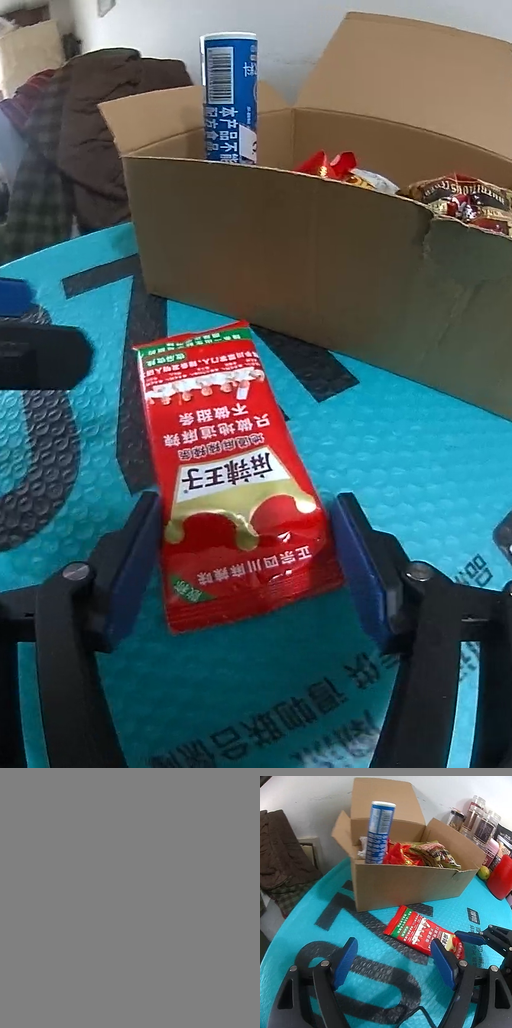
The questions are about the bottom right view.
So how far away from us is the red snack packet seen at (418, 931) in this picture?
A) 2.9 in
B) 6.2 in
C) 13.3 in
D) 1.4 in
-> B) 6.2 in
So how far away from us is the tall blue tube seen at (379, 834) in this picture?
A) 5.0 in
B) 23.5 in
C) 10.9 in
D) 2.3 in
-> A) 5.0 in
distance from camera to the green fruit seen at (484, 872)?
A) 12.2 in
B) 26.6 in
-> A) 12.2 in
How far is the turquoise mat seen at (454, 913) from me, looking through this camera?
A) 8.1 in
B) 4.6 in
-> A) 8.1 in
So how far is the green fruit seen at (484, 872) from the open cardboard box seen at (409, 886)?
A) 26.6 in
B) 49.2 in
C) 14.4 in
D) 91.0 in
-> C) 14.4 in
